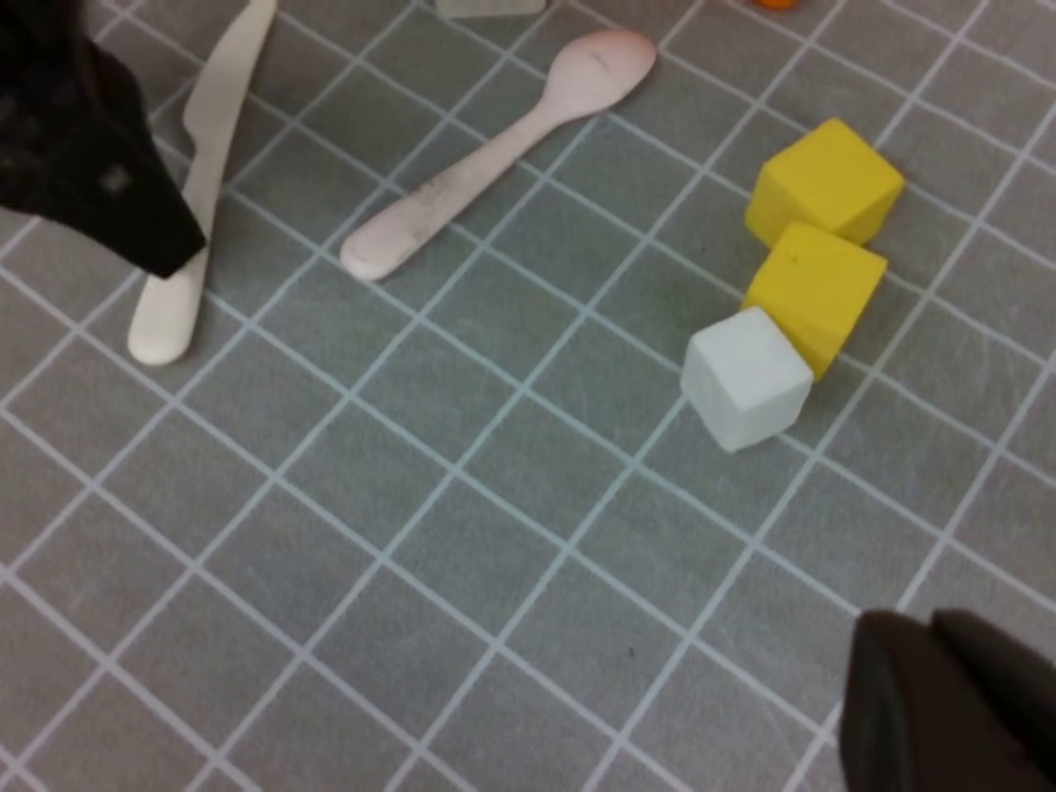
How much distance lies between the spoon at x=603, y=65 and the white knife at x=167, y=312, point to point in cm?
19.9
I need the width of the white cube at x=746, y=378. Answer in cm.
4.0
